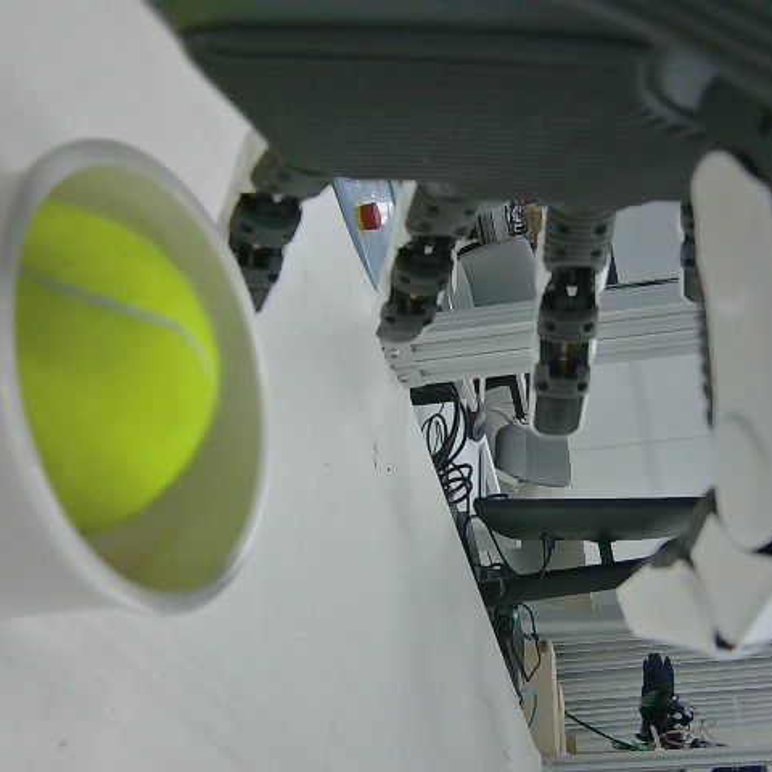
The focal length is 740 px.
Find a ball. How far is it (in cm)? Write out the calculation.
Location: (118, 354)
Edges: (78, 206), (152, 501)
Size in the image = √((152 - 78)² + (501 - 206)²) = 304 px
Actual size ≈ 6.4 cm
Depth = focal length × actual size / size in the image = 740 × 6.4 / 304 = 15.6 cm
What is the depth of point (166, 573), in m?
0.161
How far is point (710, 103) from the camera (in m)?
0.077
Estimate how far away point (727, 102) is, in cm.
7.4
